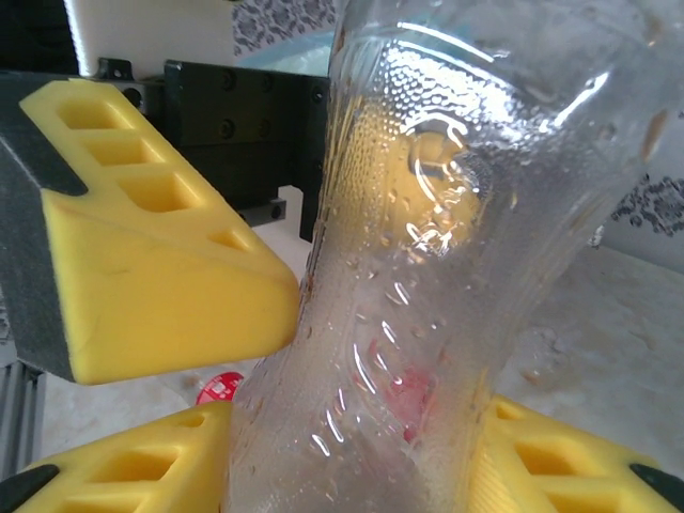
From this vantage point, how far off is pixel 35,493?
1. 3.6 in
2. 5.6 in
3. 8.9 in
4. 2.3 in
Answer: 4
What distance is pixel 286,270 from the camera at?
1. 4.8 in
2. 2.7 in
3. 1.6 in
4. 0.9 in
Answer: 2
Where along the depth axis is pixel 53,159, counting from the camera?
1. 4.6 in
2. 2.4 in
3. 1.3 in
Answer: 2
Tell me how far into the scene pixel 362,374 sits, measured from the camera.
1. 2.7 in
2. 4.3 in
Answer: 1
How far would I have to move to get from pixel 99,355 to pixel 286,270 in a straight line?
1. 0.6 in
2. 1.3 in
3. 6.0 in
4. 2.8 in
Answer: 2
